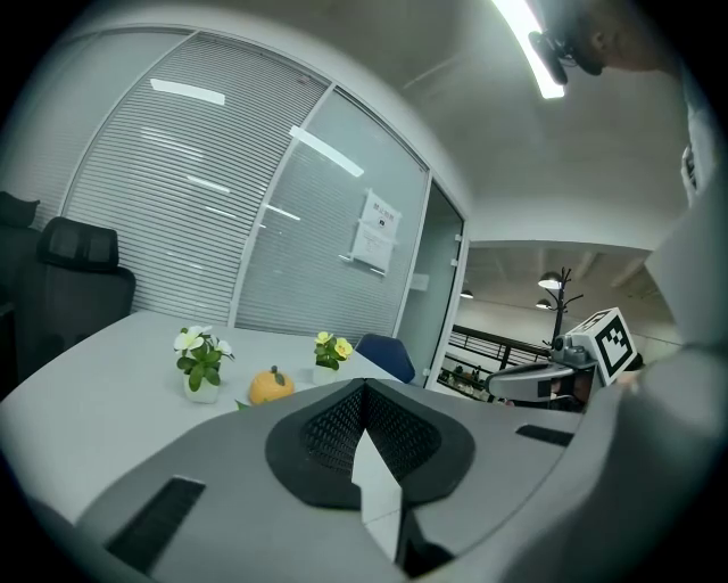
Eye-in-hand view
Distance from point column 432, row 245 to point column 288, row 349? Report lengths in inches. 83.1 in.
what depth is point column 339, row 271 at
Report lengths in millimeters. 998 mm.
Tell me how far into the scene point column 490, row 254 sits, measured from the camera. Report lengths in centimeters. 247.8 cm.
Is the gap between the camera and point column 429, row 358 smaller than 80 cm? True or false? False.
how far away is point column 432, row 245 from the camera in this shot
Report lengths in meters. 2.122 m.
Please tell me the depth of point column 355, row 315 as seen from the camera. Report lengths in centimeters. 110.5 cm.
